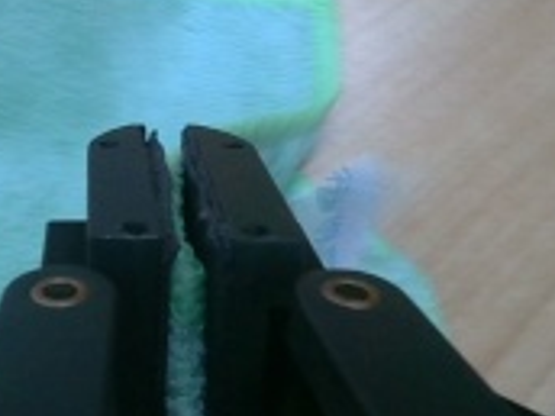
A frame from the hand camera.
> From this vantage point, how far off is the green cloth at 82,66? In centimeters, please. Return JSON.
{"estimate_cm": 17.2}
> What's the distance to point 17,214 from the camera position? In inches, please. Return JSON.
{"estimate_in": 6.2}
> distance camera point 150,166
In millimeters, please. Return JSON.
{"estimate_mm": 106}
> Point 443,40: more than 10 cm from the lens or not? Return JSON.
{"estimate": true}
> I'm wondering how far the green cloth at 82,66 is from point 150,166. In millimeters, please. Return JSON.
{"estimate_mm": 79}
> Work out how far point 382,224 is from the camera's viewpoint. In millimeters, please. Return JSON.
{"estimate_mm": 184}
